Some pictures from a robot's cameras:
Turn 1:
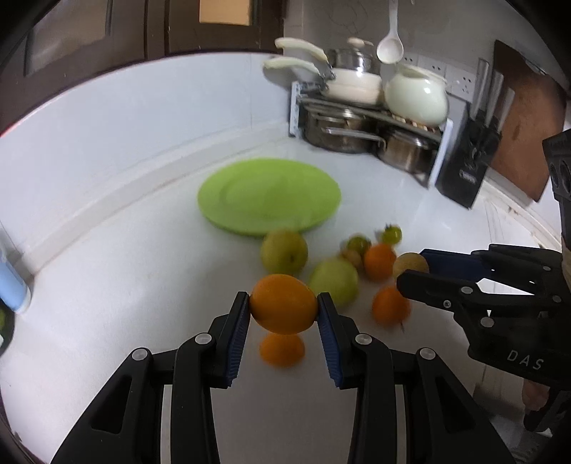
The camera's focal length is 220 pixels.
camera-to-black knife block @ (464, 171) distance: 13.4 inches
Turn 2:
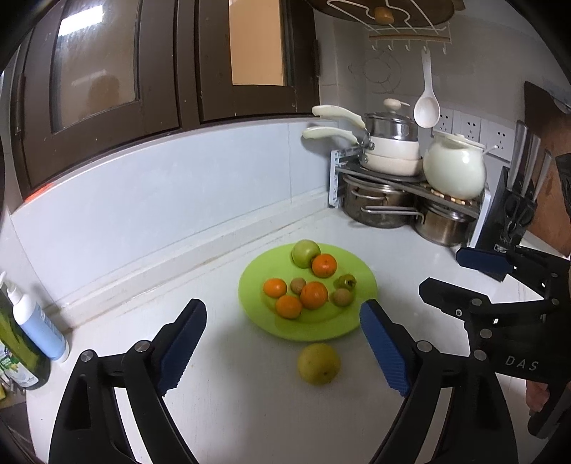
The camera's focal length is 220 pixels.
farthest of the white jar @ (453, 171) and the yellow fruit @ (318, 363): the white jar
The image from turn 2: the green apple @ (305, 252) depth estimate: 14.8 inches
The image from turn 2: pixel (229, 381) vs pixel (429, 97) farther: pixel (429, 97)
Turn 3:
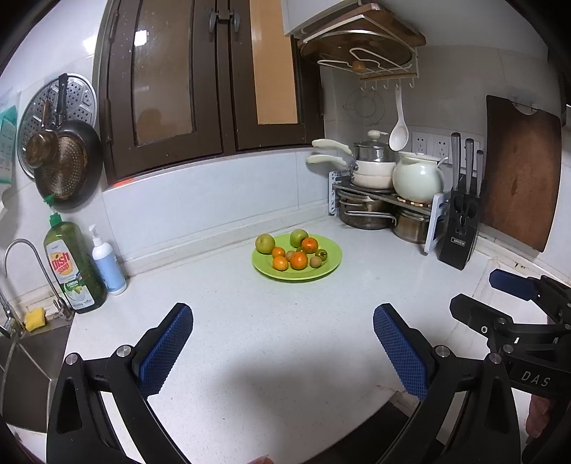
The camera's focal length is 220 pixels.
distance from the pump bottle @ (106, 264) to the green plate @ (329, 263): 21.4 inches
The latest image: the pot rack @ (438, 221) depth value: 18.8 inches
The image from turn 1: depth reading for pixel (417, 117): 13.5 inches
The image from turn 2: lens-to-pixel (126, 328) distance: 11.0 inches
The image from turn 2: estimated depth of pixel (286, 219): 21.1 inches
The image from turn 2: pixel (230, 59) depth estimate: 13.5 inches
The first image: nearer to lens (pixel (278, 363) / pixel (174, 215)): pixel (278, 363)
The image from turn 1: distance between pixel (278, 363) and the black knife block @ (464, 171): 20.0 inches
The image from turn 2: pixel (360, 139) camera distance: 19.6 inches
